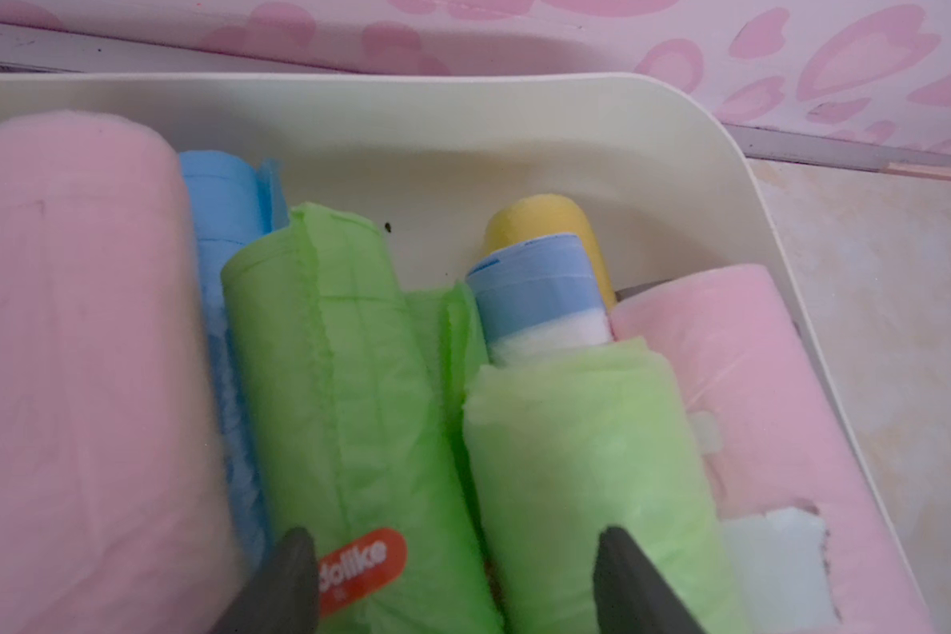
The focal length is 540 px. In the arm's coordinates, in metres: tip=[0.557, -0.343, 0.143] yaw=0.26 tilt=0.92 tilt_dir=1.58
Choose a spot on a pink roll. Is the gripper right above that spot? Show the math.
Pink roll: pixel (62, 352)
Where the gripper would land: (434, 548)
Error right in the image: about -0.069 m
Error up in the image: about 0.031 m
Image right, in the arm's axes = (cos(yaw), sin(yaw)) = (cos(0.26), sin(0.26)) = (0.966, 0.257)
Image up, in the arm's axes = (-sin(yaw), cos(yaw)) = (-0.257, 0.966)
Move = error right * image right + error up * image up = -0.069 * (0.966, 0.257) + 0.031 * (-0.257, 0.966) = (-0.075, 0.012) m
Target = tip + move = (0.557, -0.343) + (-0.075, 0.012) = (0.482, -0.331) m
Length of the move = sqrt((-0.075)^2 + 0.012^2) = 0.076 m
Lined up (within 0.02 m)? 0.076 >= 0.02, so no
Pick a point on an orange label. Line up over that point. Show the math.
Orange label: pixel (364, 570)
Where the gripper would land: (434, 548)
Error right in the image: about -0.013 m
Error up in the image: about -0.003 m
Image right, in the arm's axes = (cos(yaw), sin(yaw)) = (cos(0.26), sin(0.26)) = (0.966, 0.257)
Image up, in the arm's axes = (-sin(yaw), cos(yaw)) = (-0.257, 0.966)
Move = error right * image right + error up * image up = -0.013 * (0.966, 0.257) + (-0.003) * (-0.257, 0.966) = (-0.012, -0.006) m
Target = tip + move = (0.557, -0.343) + (-0.012, -0.006) = (0.545, -0.349) m
Length of the move = sqrt((-0.012)^2 + (-0.006)^2) = 0.013 m
Lined up before moving (within 0.02 m)? 0.013 < 0.02, so yes
